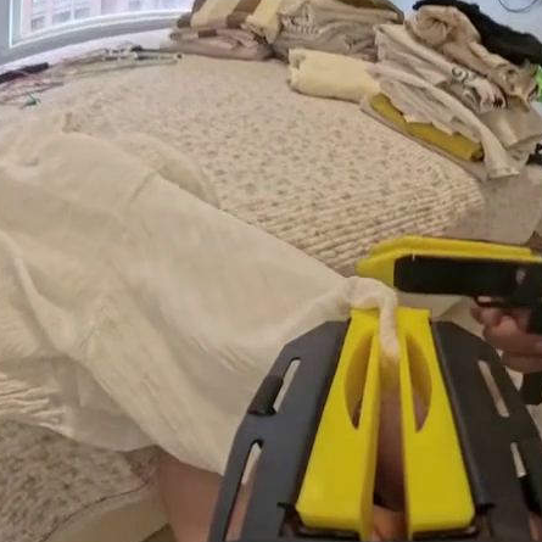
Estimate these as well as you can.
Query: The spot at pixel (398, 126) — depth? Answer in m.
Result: 0.647 m.
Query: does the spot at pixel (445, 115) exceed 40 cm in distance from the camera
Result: Yes.
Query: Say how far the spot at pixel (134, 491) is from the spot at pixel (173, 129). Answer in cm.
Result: 53.4 cm.
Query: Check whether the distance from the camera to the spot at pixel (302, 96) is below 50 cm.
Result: No.
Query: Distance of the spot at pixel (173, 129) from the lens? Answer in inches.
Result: 23.3 in.
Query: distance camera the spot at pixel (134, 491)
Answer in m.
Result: 0.317 m.
